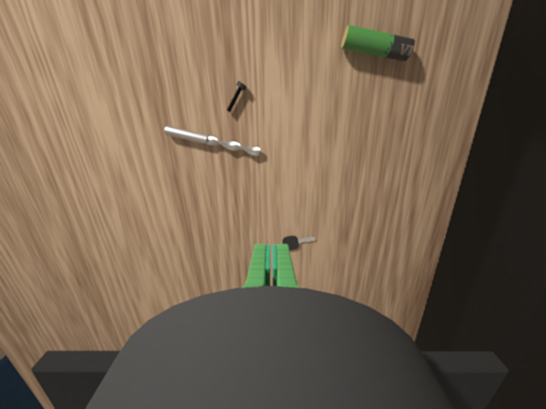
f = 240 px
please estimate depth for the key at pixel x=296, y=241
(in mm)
368 mm
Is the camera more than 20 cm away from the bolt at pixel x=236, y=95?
Yes
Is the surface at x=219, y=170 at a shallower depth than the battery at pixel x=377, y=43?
No
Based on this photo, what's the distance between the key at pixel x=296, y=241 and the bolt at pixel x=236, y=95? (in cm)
21.6 cm
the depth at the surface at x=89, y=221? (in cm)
37.6 cm
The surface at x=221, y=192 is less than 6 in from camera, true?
No
